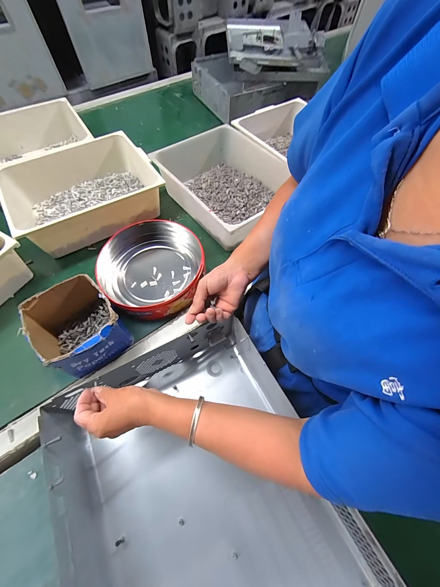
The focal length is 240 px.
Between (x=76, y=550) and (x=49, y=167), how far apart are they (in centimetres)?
83.0

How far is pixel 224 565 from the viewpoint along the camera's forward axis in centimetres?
34.1

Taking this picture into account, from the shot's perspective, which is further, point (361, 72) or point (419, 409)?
point (361, 72)

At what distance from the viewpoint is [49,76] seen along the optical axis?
0.935 meters

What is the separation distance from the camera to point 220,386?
46.3 cm

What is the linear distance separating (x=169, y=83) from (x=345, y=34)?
4.245ft

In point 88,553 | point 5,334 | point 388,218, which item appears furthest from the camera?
point 5,334

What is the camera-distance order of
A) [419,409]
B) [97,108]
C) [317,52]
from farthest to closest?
[97,108], [317,52], [419,409]

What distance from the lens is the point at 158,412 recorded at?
295 mm

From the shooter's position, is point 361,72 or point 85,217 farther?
point 85,217

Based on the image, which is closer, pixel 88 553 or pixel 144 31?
pixel 88 553

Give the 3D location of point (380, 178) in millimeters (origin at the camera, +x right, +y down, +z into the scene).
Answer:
(106, -76, 158)

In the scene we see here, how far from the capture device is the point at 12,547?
357mm

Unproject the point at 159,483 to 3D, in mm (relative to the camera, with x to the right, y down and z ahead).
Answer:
(-98, 305, 384)

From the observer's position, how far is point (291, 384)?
0.374m

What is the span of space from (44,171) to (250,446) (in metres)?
0.841

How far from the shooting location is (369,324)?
172mm

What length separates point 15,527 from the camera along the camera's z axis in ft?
1.206

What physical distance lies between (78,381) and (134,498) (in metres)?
0.227

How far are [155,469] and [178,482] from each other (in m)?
0.044

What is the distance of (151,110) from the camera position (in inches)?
39.19

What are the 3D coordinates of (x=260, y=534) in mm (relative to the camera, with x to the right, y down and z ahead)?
(61, 366, 364)

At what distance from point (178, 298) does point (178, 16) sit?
124.8 centimetres
